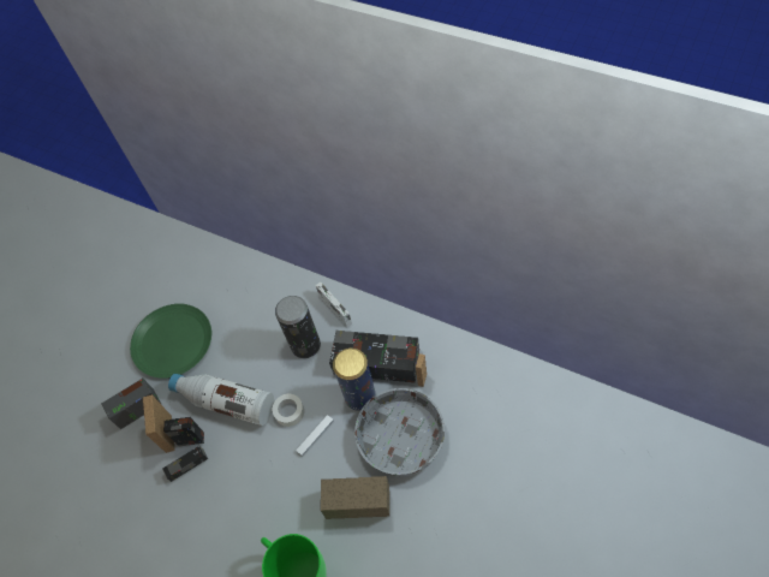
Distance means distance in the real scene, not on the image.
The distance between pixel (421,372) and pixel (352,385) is 12 centimetres.
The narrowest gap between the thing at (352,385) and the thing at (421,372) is 7 centimetres.
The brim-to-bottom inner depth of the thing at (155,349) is 1 centimetre.
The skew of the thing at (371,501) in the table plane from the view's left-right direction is 1 degree.
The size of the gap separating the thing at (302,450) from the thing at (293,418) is 3 centimetres.
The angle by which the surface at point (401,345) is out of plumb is 90 degrees.
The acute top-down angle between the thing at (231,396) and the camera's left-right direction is 18 degrees.
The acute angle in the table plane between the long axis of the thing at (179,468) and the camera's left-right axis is 33 degrees.
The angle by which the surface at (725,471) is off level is 0 degrees.
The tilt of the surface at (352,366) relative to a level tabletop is 0 degrees.
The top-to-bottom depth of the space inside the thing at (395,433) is 3 centimetres.
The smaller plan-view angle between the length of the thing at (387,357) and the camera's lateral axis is 8 degrees.
